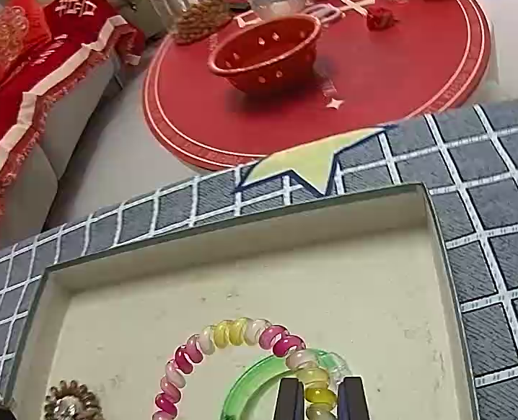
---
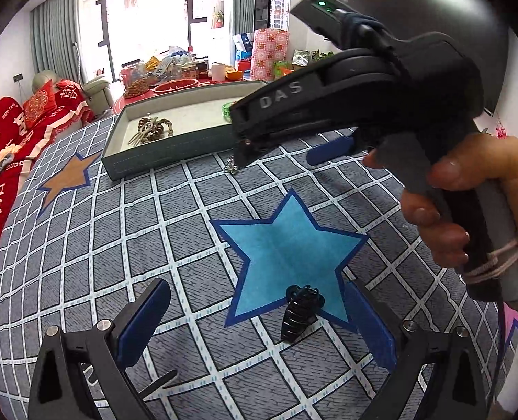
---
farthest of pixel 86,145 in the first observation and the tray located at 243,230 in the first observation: pixel 86,145 in the first observation
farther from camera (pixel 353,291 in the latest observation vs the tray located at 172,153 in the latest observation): the tray located at 172,153 in the latest observation
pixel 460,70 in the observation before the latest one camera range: 0.558 metres
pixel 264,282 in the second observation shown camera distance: 0.144 metres
